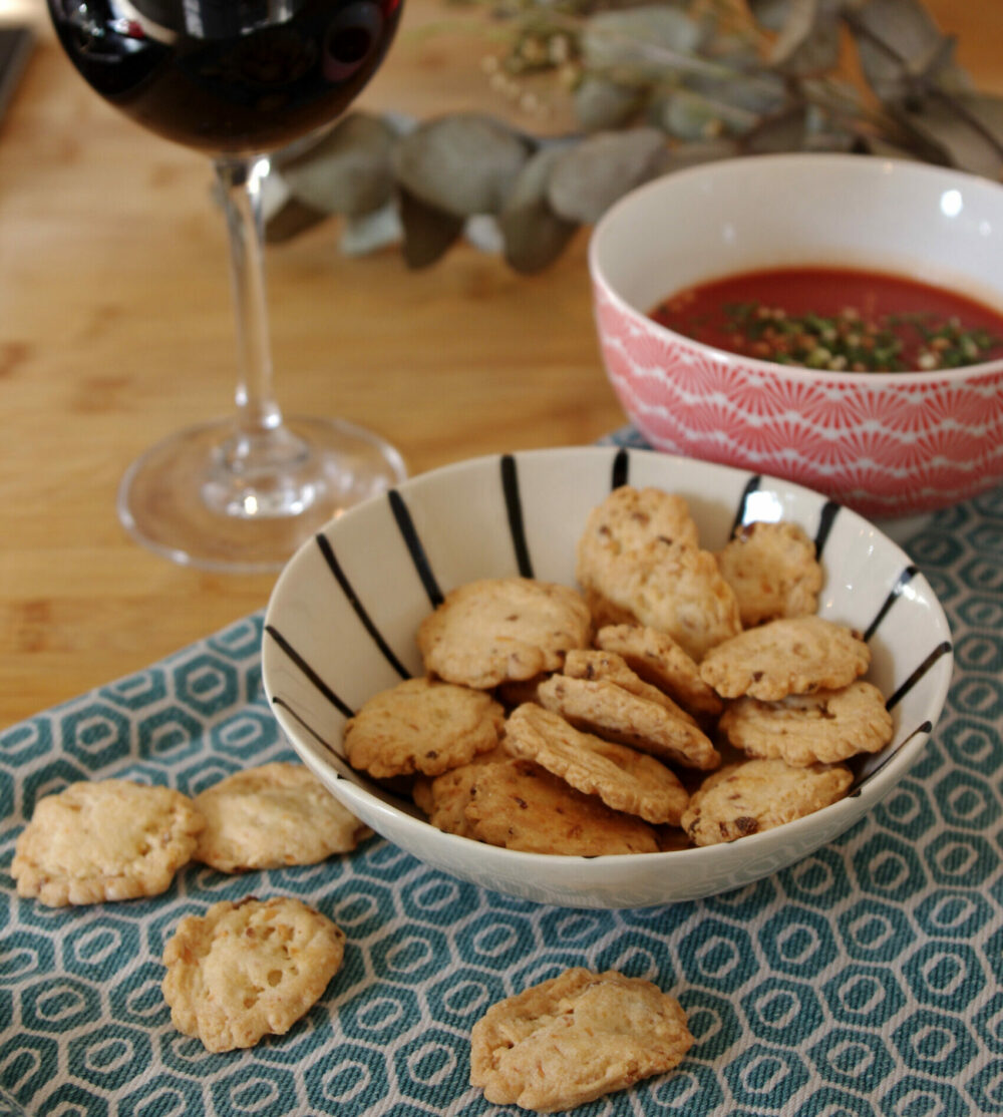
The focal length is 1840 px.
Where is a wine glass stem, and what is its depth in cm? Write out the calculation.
Pixel: (251, 311)
Endpoints: (242, 158), (262, 462)
Size in pixels = √((262 − 242)² + (462 − 158)²) = 305 px
Actual size ≈ 7.8 cm
Depth = focal length × actual size / size in pixels = 1840 × 7.8 / 305 = 47.1 cm
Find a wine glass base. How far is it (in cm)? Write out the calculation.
Pixel: (249, 499)
Endpoints: (119, 517), (403, 463)
Size in pixels = √((403 − 119)² + (517 − 463)²) = 289 px
Actual size ≈ 7.7 cm
Depth = focal length × actual size / size in pixels = 1840 × 7.7 / 289 = 49.0 cm
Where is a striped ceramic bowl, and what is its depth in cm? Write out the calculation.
Pixel: (538, 536)
Endpoints: (269, 626), (951, 670)
Size in pixels = √((951 − 269)² + (670 − 626)²) = 683 px
Actual size ≈ 15.0 cm
Depth = focal length × actual size / size in pixels = 1840 × 15.0 / 683 = 40.4 cm
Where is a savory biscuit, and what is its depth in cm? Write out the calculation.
Pixel: (549, 814)
Endpoints: (470, 794), (656, 843)
Size in pixels = √((656 − 470)² + (843 − 794)²) = 192 px
Actual size ≈ 3.7 cm
Depth = focal length × actual size / size in pixels = 1840 × 3.7 / 192 = 35.5 cm
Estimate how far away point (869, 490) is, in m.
0.441
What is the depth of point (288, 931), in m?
0.361
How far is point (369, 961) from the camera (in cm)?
36.3
